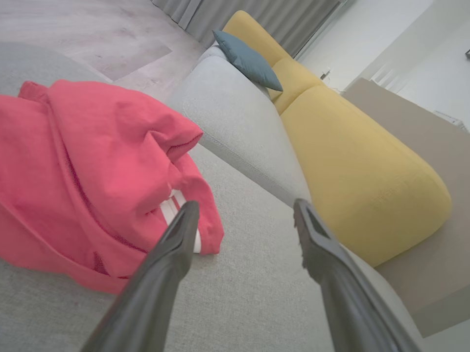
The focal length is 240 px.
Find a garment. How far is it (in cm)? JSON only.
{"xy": [54, 166], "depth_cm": 15.4}
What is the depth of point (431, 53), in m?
1.650
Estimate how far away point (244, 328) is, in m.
0.240
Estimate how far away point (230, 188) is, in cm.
40.3
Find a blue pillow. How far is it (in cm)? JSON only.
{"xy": [246, 61], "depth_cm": 155.4}
